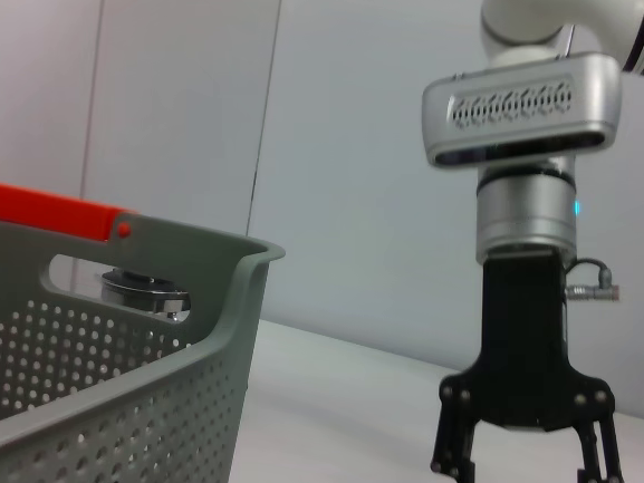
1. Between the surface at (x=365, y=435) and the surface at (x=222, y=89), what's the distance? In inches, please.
18.3
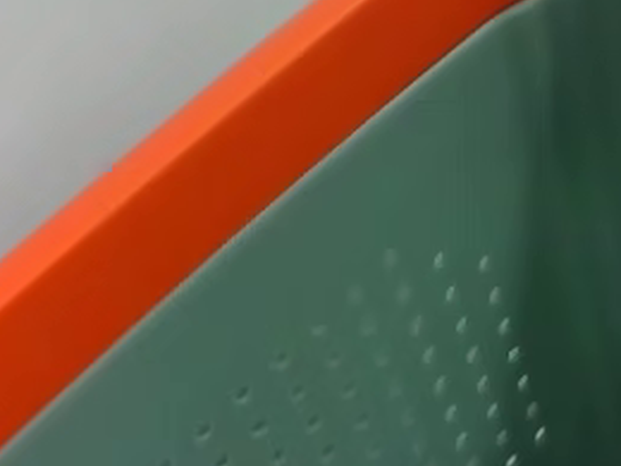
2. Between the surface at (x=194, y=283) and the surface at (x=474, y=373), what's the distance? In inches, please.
3.6
